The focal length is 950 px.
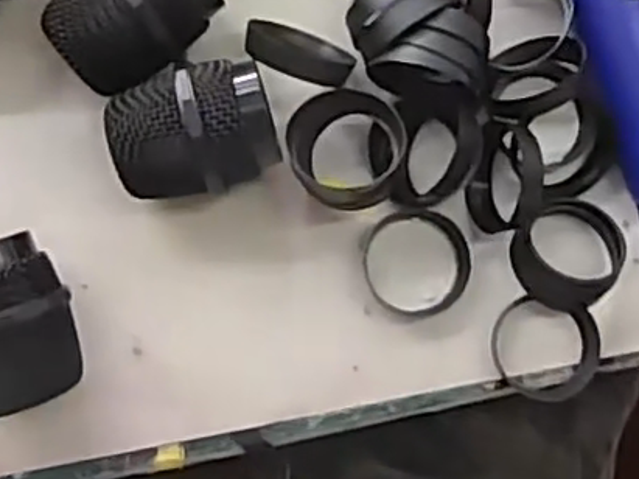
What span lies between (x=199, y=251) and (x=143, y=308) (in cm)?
3.1

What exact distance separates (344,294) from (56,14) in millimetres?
151

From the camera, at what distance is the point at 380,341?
0.383 meters

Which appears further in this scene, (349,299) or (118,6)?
(349,299)

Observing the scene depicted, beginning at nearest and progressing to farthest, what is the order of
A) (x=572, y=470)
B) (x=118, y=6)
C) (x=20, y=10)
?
1. (x=118, y=6)
2. (x=20, y=10)
3. (x=572, y=470)

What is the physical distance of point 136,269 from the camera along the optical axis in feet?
1.218

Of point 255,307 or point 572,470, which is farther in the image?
point 572,470

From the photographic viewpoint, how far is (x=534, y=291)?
1.259 ft

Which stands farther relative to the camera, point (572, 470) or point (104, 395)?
point (572, 470)

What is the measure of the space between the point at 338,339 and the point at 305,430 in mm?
38

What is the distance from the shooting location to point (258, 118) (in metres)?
0.341

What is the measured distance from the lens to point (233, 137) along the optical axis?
1.113ft

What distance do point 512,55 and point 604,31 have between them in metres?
0.037

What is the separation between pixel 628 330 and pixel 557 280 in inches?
1.77

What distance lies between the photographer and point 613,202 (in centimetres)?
40.7

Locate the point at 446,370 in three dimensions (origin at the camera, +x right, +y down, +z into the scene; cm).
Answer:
(5.2, 5.3, 38.4)

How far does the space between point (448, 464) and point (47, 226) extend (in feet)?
0.937

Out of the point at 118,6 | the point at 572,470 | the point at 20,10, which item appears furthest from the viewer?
the point at 572,470

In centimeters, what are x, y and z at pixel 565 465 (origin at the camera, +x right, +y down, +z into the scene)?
(14.4, 13.3, 55.5)

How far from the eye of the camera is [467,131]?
1.183 ft

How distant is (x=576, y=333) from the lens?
0.395 metres

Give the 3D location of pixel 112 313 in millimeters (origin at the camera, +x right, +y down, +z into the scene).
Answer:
(-80, 29, 368)

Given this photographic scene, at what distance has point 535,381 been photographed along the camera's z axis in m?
0.393
